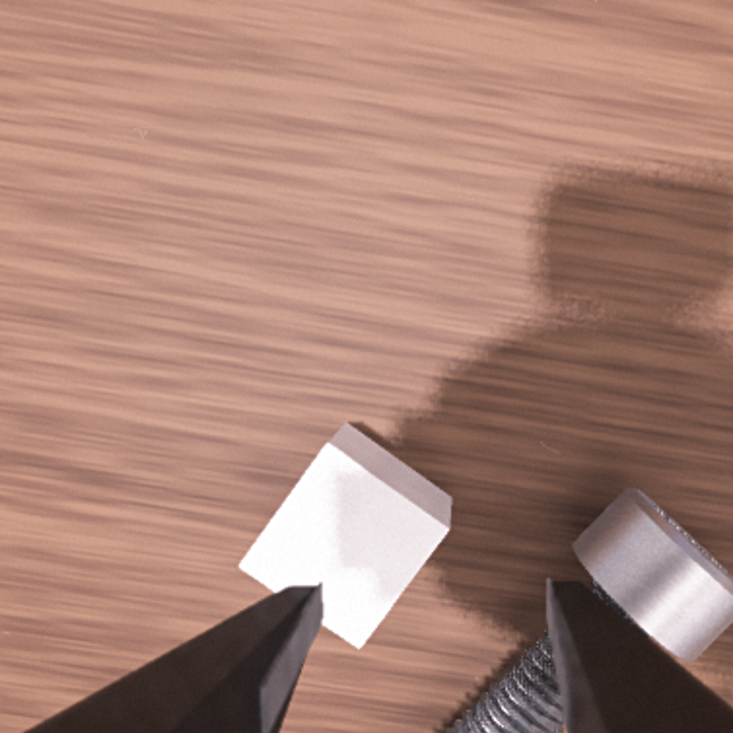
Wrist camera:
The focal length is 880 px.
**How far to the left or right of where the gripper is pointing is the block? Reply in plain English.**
To be in line with the block, the fingertips should slide 2.1 cm left.

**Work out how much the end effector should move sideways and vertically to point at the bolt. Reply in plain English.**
Lining up the fingers on the bolt means moving them 1.8 cm right and 4.4 cm down.

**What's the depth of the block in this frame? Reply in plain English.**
The block has a depth from the camera of 19.2 cm.

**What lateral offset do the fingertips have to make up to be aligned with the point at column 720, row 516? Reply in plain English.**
With respect to the gripper tips, the lateral displacement of the point at column 720, row 516 is 6.7 cm right.

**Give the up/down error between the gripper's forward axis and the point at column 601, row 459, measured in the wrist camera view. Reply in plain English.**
In the wrist camera image, the vertical offset of the point at column 601, row 459 from the gripper's pointing line is 0.6 cm up.

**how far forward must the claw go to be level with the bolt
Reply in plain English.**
Depth-wise, along the approach, the bolt lies in front of the fingers by 5.6 cm.

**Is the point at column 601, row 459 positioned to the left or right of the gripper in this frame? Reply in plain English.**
From the hand's current position, the point at column 601, row 459 is to the right.

